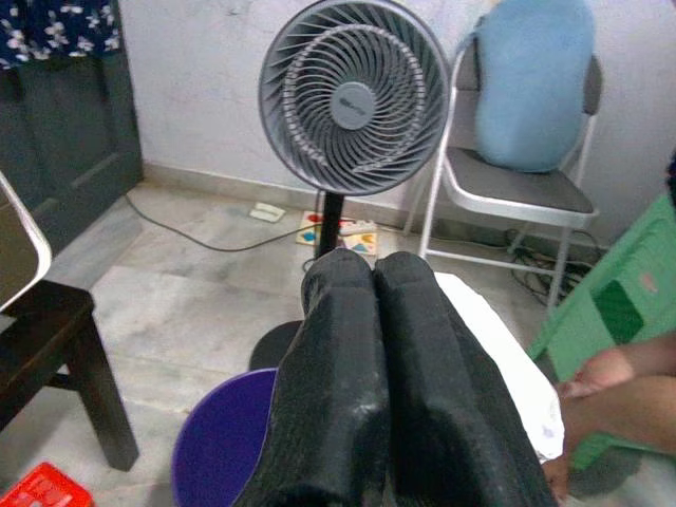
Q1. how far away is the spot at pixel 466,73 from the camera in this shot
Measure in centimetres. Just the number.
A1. 114.1

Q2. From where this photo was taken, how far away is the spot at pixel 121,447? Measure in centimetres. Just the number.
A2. 75.8

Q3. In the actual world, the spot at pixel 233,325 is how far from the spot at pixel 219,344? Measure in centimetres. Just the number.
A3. 6.7

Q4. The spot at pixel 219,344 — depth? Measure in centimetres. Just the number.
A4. 103.6

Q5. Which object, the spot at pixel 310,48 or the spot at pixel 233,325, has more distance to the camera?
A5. spot at pixel 233,325

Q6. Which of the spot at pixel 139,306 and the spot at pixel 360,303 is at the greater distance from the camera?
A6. spot at pixel 139,306

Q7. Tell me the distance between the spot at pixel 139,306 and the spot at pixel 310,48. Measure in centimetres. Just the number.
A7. 82.4

